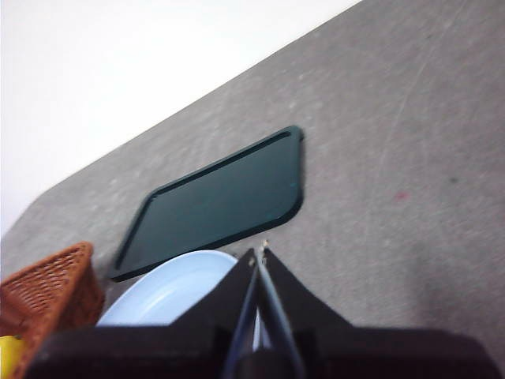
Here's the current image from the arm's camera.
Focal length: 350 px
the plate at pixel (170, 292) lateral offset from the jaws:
Left 8.7 cm
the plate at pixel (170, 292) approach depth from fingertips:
18.4 cm
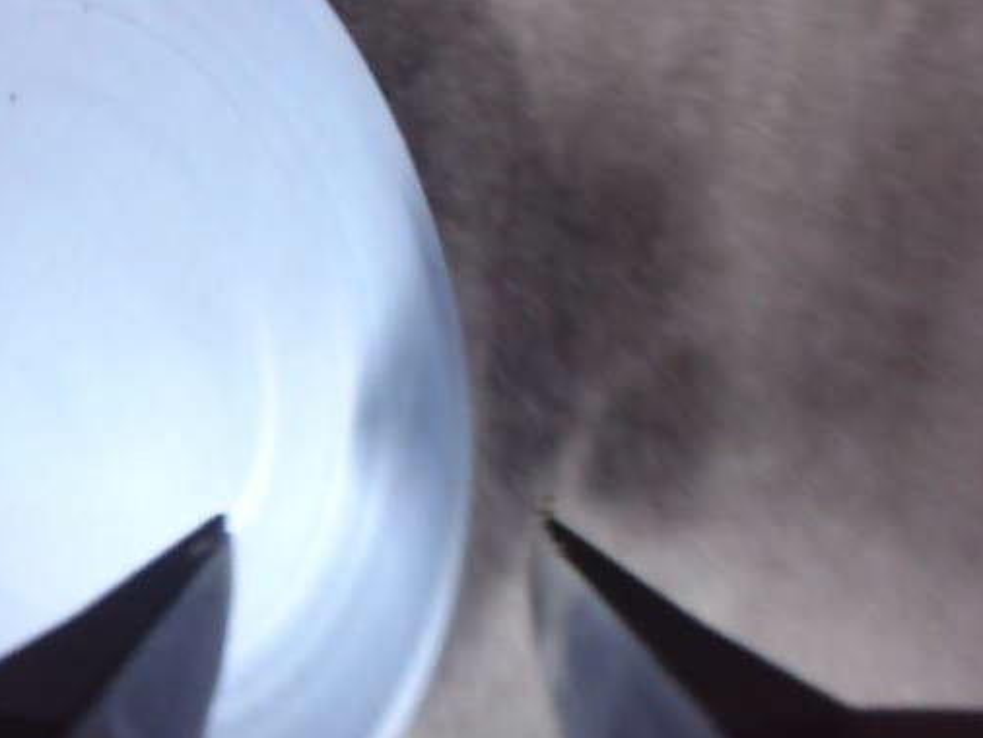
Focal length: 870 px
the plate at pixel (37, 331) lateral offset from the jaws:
Left 7.0 cm
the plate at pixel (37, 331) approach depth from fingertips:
6.3 cm
